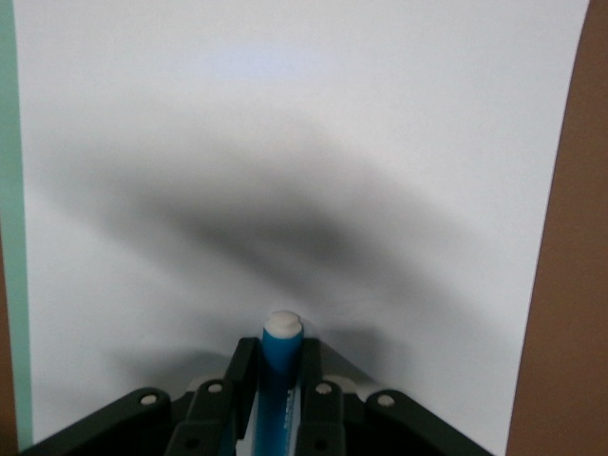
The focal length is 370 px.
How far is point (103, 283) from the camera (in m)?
0.15
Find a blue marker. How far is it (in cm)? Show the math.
Pixel: (281, 337)
Opposite edges: (259, 381), (293, 386)
Size in pixels = √((293 - 259)² + (386 - 381)²) = 34 px
Actual size ≈ 1.4 cm
Depth = focal length · actual size / size in pixels = 370 · 1.4 / 34 = 15.2 cm
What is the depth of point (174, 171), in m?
0.14
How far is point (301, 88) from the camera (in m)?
0.14
